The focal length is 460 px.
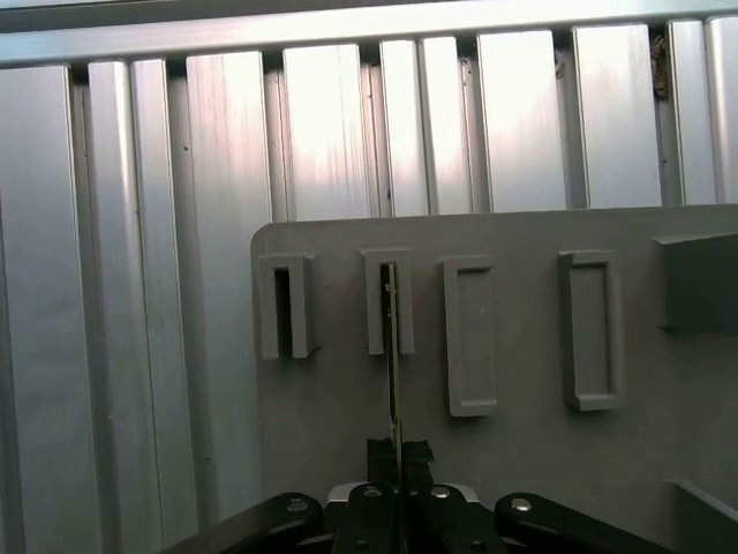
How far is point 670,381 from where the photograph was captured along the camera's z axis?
17.7 cm

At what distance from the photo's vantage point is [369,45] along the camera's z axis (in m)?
0.189

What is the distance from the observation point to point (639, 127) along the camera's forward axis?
18.5 centimetres

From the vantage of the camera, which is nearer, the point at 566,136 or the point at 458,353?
the point at 458,353

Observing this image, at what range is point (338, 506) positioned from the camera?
0.109 metres

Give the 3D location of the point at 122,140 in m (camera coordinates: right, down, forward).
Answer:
(-0.100, -0.059, 0.186)

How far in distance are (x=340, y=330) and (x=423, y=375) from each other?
0.036 m

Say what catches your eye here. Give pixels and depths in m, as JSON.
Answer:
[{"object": "grey holder tray", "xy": [322, 427], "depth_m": 0.178}]

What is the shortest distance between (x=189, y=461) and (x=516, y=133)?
188 mm

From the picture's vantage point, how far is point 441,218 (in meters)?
0.177

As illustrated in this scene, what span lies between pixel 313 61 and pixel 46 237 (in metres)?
0.131

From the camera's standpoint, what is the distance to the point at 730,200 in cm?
18.4

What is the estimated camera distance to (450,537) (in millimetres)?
91

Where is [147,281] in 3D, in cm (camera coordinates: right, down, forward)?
(-9.0, -0.1, 18.5)

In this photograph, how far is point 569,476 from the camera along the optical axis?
0.177 metres

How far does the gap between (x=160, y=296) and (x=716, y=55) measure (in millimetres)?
248

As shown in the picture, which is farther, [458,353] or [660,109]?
[660,109]
